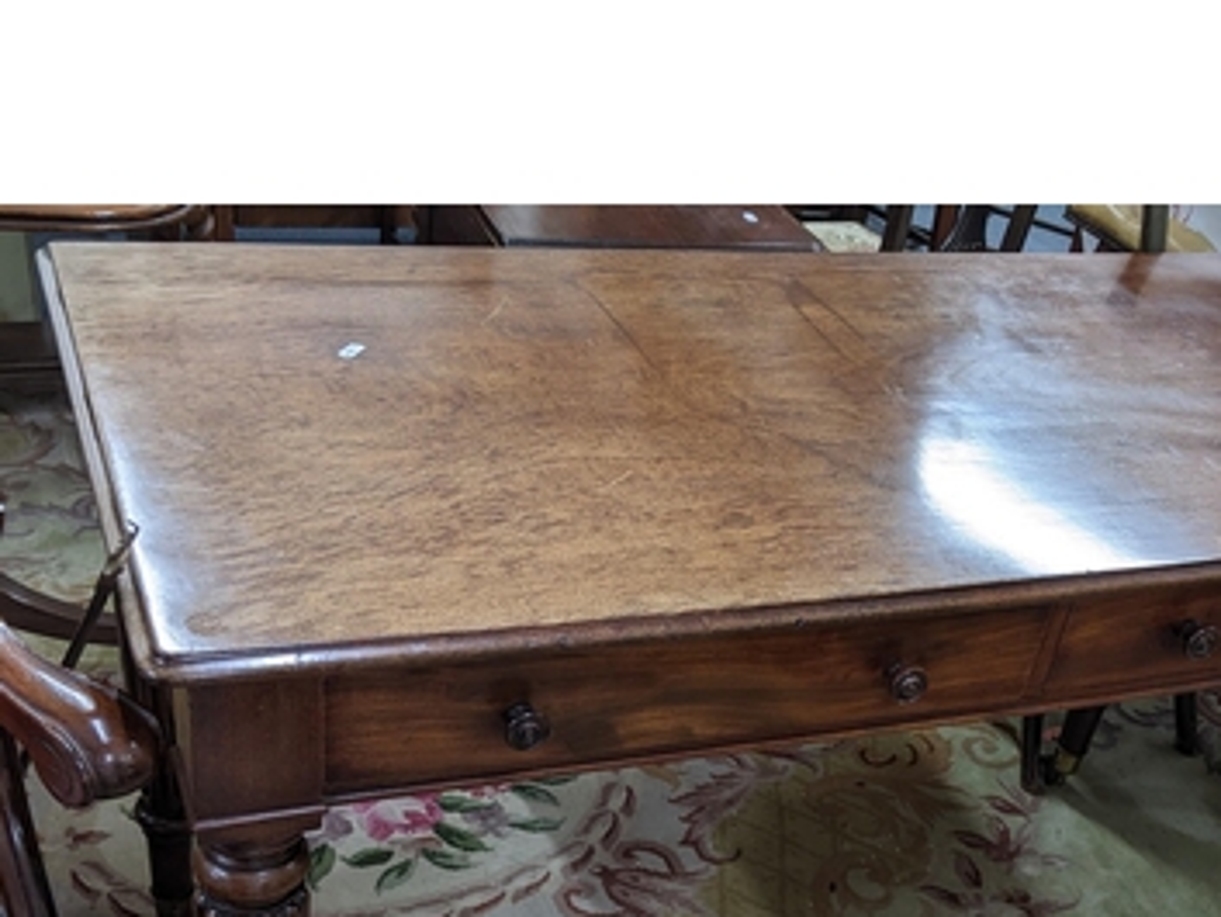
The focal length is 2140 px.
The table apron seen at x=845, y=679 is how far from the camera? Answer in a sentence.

The table apron seen at x=845, y=679 sits 1.89 m from the camera.

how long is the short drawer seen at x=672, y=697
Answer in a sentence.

A ruler laid along the short drawer seen at x=672, y=697 would read about 0.60 m.

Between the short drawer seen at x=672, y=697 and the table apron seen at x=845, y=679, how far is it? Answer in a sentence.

The straight-line distance between the table apron seen at x=845, y=679 and the short drawer seen at x=672, y=697 is 0.16 m.

